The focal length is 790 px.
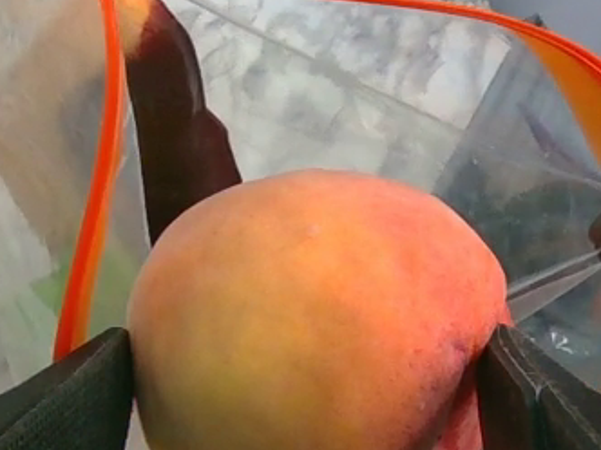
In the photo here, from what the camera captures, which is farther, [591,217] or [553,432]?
[591,217]

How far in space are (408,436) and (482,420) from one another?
0.021 meters

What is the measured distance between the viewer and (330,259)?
12.7 centimetres

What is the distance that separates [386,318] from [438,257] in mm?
15

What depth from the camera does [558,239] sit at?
6.18 inches

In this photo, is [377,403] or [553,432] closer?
[553,432]

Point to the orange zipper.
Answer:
(111, 100)

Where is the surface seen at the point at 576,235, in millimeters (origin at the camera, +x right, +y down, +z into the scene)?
(55, 2, 154)

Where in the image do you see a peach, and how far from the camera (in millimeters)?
(312, 364), 122 millimeters

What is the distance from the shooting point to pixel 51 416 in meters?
0.105

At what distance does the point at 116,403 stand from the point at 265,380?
2.8 centimetres

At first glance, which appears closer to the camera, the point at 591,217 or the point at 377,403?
the point at 377,403

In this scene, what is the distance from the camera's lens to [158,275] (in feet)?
0.454

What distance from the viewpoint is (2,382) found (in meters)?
0.339

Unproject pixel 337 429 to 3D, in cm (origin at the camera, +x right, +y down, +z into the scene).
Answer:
(0.6, 3.2, 12.1)

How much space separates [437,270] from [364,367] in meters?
0.021

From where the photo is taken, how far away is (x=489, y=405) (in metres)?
0.131

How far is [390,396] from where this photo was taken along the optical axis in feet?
0.399

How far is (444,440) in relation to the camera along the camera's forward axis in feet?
0.423
